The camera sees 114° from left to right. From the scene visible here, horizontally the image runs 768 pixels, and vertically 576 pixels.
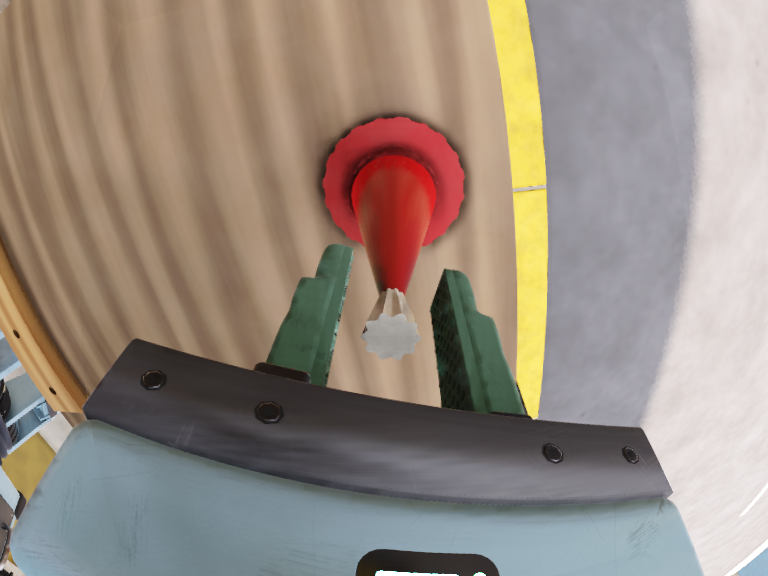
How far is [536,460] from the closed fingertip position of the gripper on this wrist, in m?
0.101

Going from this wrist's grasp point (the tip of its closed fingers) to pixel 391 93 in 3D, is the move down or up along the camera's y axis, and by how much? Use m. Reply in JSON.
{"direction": "up", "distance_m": 0.129}

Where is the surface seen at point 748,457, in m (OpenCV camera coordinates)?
(2.898, 1.348, 1.887)

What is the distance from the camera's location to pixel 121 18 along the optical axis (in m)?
0.203

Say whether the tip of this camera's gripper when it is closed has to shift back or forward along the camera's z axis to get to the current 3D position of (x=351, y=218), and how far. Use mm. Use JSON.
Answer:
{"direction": "forward", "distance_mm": 121}

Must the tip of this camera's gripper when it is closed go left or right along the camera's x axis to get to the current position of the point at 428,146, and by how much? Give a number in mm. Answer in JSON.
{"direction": "right", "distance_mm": 26}

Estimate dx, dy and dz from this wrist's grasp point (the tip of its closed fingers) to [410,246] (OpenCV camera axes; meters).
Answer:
(0.007, -0.013, 0.002)

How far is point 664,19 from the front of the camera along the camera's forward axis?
29.55 inches

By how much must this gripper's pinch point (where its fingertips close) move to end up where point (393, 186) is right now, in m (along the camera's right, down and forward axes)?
(0.001, -0.048, 0.040)

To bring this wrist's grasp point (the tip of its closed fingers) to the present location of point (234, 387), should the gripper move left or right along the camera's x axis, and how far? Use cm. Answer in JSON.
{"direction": "left", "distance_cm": 2.9}

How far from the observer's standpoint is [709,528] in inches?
101.96

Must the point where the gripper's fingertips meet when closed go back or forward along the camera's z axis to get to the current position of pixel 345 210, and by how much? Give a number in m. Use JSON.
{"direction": "forward", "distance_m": 0.119}

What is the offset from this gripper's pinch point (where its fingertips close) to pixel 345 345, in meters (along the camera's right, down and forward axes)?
(-0.038, 0.055, 0.192)

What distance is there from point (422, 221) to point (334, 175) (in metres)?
0.103

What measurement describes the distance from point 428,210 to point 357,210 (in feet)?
0.126

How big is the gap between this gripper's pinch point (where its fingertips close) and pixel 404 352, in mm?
44

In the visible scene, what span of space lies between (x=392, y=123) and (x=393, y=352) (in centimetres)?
17.9

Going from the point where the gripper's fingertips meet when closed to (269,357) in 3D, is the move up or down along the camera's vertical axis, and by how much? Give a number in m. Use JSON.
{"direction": "down", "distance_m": 0.020}

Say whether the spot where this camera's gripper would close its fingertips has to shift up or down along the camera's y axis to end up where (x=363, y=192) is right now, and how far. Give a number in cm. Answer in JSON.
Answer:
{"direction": "up", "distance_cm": 4.8}

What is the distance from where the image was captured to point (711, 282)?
3.855ft
